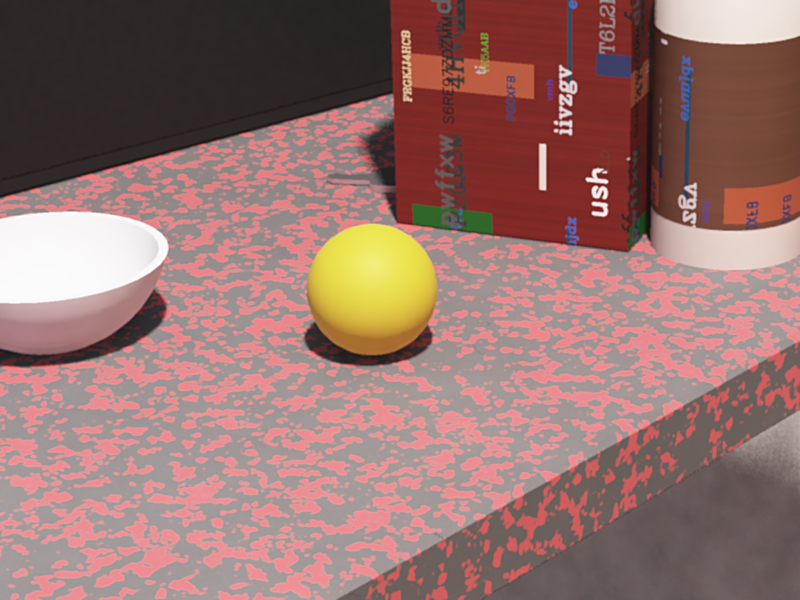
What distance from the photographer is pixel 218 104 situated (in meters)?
0.928

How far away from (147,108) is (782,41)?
27.8 centimetres

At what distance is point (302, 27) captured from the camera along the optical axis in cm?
94.2

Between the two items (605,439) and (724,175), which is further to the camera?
(724,175)

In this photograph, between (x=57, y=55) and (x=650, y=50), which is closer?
(x=650, y=50)

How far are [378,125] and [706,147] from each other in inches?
8.45

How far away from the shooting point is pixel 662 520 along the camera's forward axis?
1.567 metres

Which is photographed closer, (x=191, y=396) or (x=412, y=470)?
(x=412, y=470)

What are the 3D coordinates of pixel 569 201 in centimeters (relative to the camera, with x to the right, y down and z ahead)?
(6.2, -3.6, 80.6)

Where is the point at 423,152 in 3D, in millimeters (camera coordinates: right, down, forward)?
(9, -55, 822)

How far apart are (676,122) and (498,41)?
0.234ft

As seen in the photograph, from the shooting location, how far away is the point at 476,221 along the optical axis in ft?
2.704

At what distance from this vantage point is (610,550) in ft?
5.289

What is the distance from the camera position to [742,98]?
76.1 cm

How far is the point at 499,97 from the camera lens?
80.2cm

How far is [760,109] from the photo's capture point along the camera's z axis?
2.505 ft

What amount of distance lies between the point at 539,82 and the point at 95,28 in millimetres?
191
